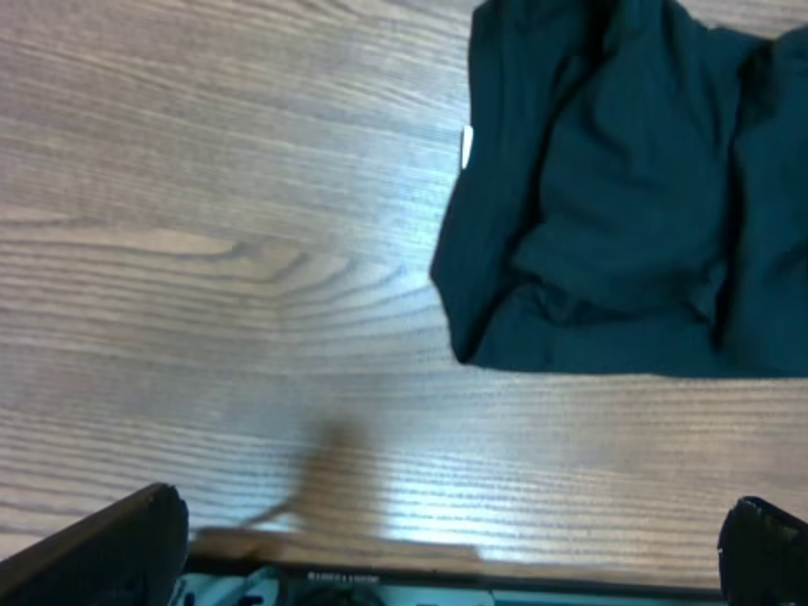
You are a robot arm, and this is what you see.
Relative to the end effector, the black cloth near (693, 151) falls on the right.
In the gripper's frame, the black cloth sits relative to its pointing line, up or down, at 0.006 m up.
